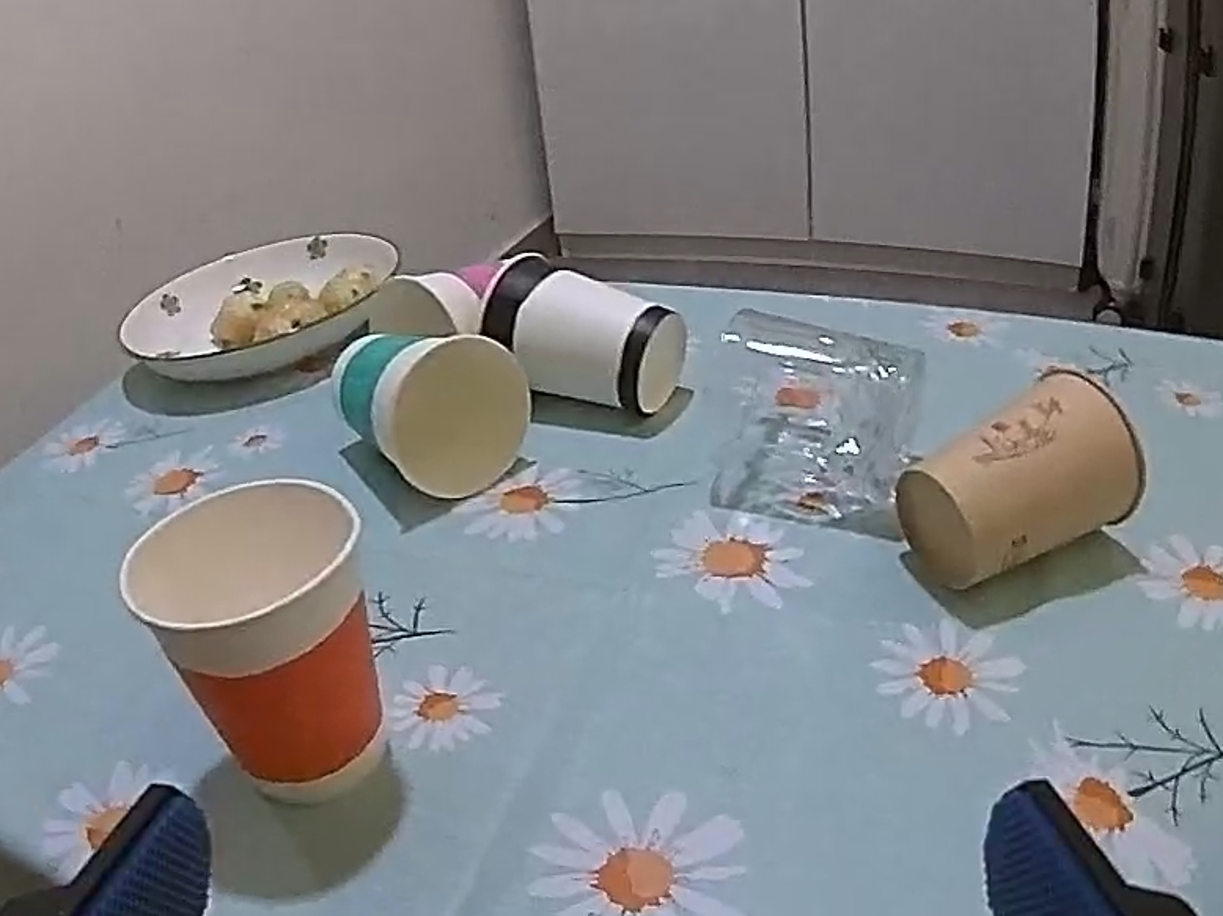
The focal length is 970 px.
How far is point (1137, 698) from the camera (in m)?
0.30
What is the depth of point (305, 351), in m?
0.57
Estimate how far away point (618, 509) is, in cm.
42.9
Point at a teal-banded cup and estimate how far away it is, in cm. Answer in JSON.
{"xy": [440, 406], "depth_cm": 42.5}
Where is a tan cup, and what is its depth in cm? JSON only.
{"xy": [1052, 470], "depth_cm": 33.1}
